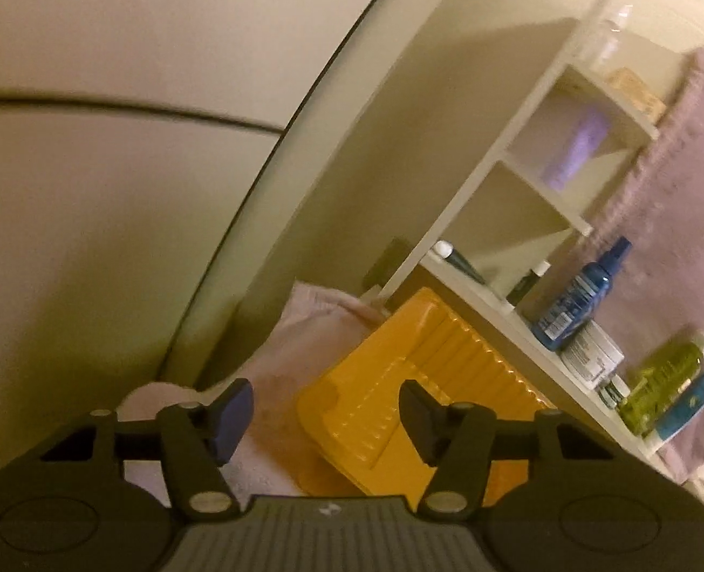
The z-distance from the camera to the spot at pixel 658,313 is 39.3 centimeters.
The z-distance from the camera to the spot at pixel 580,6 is 34.6 centimeters.
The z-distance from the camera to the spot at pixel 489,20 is 38.8 centimeters.
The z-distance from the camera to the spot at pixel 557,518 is 5.0 centimeters.
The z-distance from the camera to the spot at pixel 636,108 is 29.0 centimeters.
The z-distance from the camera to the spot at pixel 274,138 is 44.3 centimeters.
